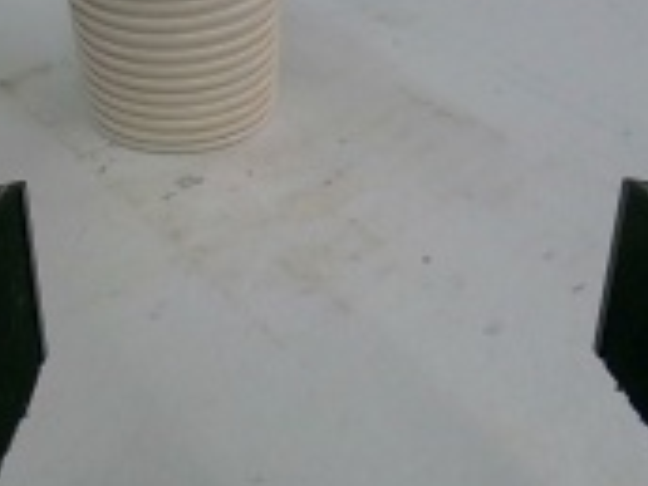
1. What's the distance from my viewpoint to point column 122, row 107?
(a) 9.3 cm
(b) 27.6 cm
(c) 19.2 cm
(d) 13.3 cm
(b)
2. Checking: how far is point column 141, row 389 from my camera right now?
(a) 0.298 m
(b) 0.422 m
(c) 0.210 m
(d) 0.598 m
(c)
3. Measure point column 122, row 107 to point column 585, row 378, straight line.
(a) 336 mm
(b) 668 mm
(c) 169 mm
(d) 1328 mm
(c)
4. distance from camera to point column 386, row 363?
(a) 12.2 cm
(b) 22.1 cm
(b)
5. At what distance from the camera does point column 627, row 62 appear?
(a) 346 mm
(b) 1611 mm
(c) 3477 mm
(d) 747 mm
(a)
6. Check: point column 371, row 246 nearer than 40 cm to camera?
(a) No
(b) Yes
(b)
